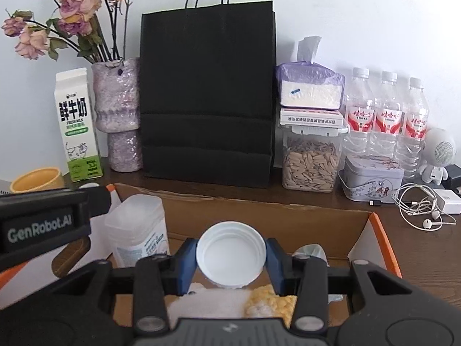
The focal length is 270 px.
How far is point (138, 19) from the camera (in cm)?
51.5
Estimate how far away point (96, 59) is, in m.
0.467
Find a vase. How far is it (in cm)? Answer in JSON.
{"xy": [116, 87], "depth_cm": 47.2}
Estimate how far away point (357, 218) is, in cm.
27.6
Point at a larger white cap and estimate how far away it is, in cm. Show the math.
Location: (231, 250)
Edge pixels: (196, 254), (266, 254)
Apparent size = 266 - 196 = 70 px
Actual size: about 3.3 cm
Depth = focal length * actual size / apparent size = 270 * 3.3 / 70 = 12.7 cm
